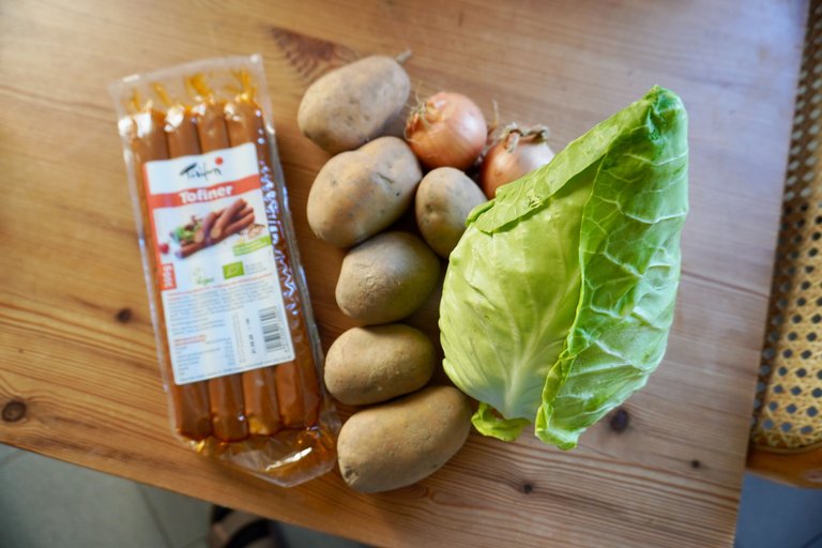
[request] Along the viewing direction, how far away is the green cabbage?
[reply] About 13.0in.
[request] Work out how far the onion at x=446, y=131 is from the camera's viewpoint.
[reply] About 17.2in.
[request] If you measured from the camera, would the spot at pixel x=460, y=34 or the potato at x=402, y=439 be closer?
[reply] The potato at x=402, y=439.
[request] Give the depth of the tofu sausage stick at x=221, y=384 relative to the camera.
[reply] About 17.3in.
[request] At what distance from the camera does the sausage package appear?
[reply] About 17.5in.
